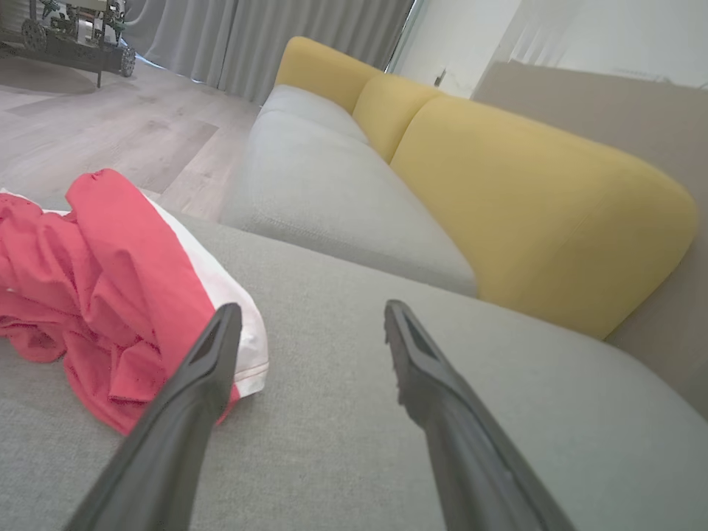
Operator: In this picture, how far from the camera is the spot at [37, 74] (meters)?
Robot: 1.55
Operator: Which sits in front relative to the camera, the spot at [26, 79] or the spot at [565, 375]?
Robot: spot at [565, 375]
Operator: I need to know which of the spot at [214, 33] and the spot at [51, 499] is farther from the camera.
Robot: spot at [214, 33]
